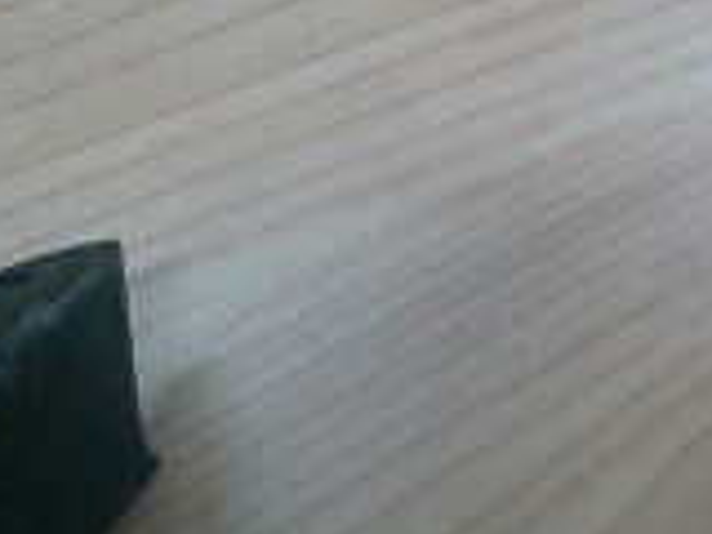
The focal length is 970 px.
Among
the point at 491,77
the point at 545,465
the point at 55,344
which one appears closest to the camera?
the point at 55,344

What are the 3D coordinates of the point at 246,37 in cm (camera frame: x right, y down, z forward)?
(-1.4, -3.0, 12.7)

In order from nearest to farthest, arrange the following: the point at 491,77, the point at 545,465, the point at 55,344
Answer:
the point at 55,344 → the point at 545,465 → the point at 491,77

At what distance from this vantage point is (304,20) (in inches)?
5.01

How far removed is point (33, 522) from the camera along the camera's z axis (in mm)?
75

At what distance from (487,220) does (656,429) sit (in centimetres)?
3.1

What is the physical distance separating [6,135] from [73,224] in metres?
0.016

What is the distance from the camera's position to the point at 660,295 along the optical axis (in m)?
0.106

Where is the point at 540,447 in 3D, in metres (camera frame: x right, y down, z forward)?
(0.019, 0.019, 0.100)

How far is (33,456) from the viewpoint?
0.075 m

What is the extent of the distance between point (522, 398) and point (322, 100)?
45 millimetres

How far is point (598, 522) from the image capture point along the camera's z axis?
9.6 centimetres

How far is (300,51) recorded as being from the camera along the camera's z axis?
0.125 m

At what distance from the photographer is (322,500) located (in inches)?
3.92

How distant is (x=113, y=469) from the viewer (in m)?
0.089

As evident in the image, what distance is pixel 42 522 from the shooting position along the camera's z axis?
77mm

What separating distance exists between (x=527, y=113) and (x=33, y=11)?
0.217 feet

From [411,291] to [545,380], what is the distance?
1.8cm

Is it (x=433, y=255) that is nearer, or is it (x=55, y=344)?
(x=55, y=344)

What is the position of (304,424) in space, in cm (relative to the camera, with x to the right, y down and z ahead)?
(-0.5, 1.7, 10.3)

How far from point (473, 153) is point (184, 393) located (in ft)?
0.143

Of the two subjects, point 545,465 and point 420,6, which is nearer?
point 545,465

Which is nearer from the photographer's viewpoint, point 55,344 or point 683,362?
point 55,344
